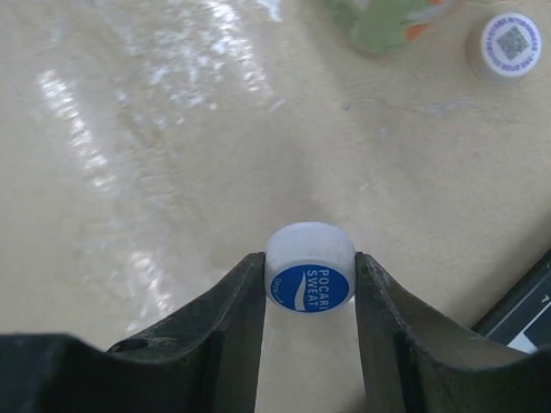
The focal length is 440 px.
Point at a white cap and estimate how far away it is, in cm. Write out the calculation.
Position in the image: (503, 48)
Edge pixels: (474, 69), (537, 28)
Span in the image = sqrt((537 - 474)^2 + (69 - 28)^2) = 75 px
Real span ≈ 3.2 cm
Distance from the camera = focal length * real span / span in the image = 440 * 3.2 / 75 = 18.8 cm
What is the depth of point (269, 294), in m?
0.14
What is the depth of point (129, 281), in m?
0.20
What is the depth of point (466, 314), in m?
0.21
